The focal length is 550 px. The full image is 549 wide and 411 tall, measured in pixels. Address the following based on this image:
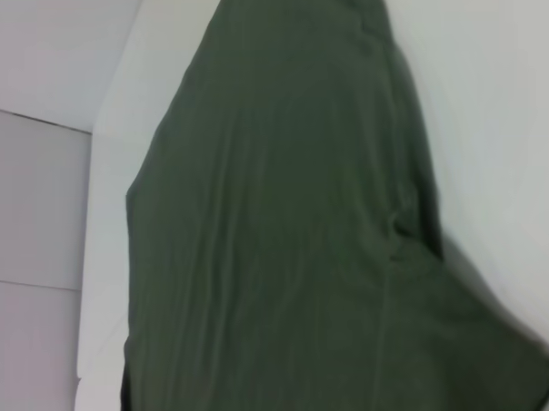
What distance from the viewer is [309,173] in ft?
1.229

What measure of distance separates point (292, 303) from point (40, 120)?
1014 mm

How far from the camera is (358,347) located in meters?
0.293

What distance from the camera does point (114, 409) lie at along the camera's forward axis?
2.296 ft

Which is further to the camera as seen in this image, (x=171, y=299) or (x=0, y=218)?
(x=0, y=218)

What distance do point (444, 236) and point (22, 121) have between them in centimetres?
111.7

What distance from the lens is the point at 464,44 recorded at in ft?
0.906

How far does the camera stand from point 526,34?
0.799 ft

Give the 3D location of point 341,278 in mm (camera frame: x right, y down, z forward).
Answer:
(39, 43, 319)

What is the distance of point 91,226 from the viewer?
106.6 centimetres

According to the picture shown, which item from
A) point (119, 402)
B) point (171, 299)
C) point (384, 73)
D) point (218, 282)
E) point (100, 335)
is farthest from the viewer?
point (100, 335)

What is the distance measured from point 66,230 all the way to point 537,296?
1020 millimetres

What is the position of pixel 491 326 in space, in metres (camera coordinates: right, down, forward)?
(0.087, 0.049, 0.222)

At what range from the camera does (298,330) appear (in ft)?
1.142

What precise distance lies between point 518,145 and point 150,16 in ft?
2.707

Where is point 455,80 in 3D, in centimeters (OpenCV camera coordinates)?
(9.0, -6.2, 27.6)

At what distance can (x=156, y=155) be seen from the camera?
2.403 ft

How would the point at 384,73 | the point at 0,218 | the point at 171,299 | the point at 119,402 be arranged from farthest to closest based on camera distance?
the point at 0,218
the point at 119,402
the point at 171,299
the point at 384,73

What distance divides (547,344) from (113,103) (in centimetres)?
101.2

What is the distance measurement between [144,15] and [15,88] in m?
0.339

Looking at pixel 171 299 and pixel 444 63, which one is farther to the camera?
pixel 171 299

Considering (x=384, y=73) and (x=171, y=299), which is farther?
(x=171, y=299)

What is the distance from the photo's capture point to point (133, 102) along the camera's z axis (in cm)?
94.1
